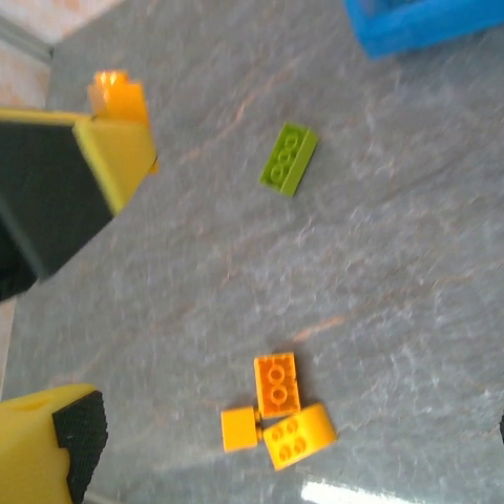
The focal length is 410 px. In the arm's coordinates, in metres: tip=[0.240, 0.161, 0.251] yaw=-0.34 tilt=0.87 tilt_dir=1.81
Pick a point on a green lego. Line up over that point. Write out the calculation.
Green lego: at (295, 144)
Going straight down, the gripper lands at: (483, 366)
Offset right in the image: about -0.140 m
Offset up in the image: about 0.198 m
Image right, in the arm's axes = (cos(yaw), sin(yaw)) = (cos(-0.34), sin(-0.34)) = (0.943, -0.333)
Image up, in the arm's axes = (-sin(yaw), cos(yaw)) = (0.333, 0.943)
Move = offset right * image right + offset up * image up = -0.140 * (0.943, -0.333) + 0.198 * (0.333, 0.943) = (-0.066, 0.233) m
Target = tip + move = (0.240, 0.161) + (-0.066, 0.233) = (0.174, 0.394) m
Length of the move = sqrt((-0.066)^2 + 0.233^2) = 0.242 m
Lined up already (within 0.02 m)? 0.242 >= 0.02, so no
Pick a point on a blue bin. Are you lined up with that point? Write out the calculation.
Blue bin: at (389, 26)
Going straight down, the gripper lands at: (483, 366)
Offset right in the image: about -0.032 m
Offset up in the image: about 0.251 m
Image right, in the arm's axes = (cos(yaw), sin(yaw)) = (cos(-0.34), sin(-0.34)) = (0.943, -0.333)
Image up, in the arm's axes = (-sin(yaw), cos(yaw)) = (0.333, 0.943)
Move = offset right * image right + offset up * image up = -0.032 * (0.943, -0.333) + 0.251 * (0.333, 0.943) = (0.053, 0.247) m
Target = tip + move = (0.240, 0.161) + (0.053, 0.247) = (0.293, 0.408) m
Length of the move = sqrt(0.053^2 + 0.247^2) = 0.253 m
Lined up (within 0.02 m)? 0.253 >= 0.02, so no
